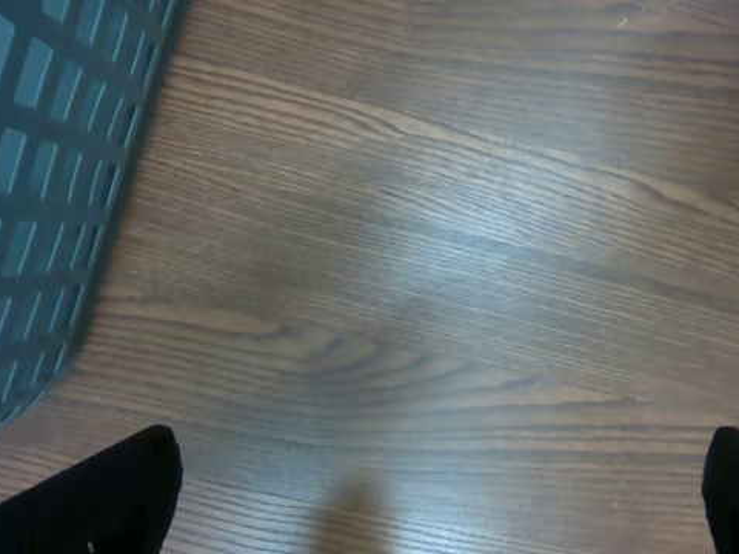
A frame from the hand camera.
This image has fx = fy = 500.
For alignment with the grey plastic basket at 51,62, is a left correction of the hand required?
=> yes
How much does the wrist need to advance for the fingertips to be even with the grey plastic basket at 51,62 (cm)?
=> 14.8 cm
wrist cam: the grey plastic basket at 51,62 above or below the jaws' center line, how far
Give it in cm.
=> 6.3 cm up
